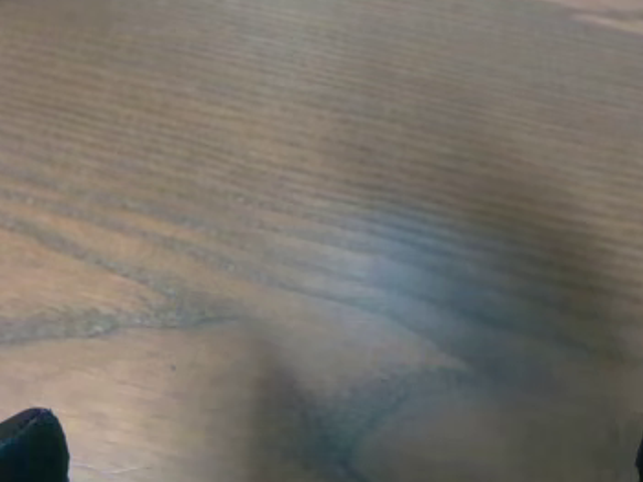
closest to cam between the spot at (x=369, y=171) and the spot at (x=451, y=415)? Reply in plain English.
The spot at (x=451, y=415) is nearer.

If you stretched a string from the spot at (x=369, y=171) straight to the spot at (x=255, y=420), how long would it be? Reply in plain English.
Best guess: 98 millimetres.

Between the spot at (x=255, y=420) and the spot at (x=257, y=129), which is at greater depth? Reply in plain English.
The more distant is the spot at (x=257, y=129).

